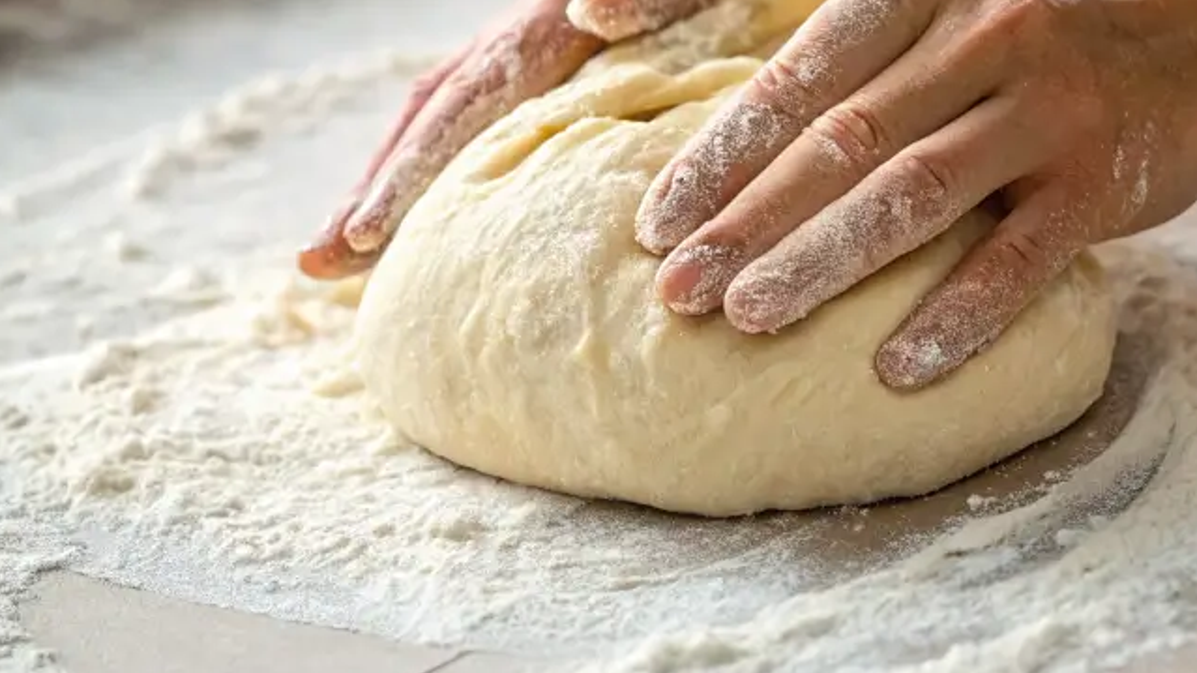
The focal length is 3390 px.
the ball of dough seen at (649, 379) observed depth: 98.5 cm
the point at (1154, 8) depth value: 103.2 cm
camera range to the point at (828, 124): 99.5 cm
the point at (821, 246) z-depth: 97.9 cm
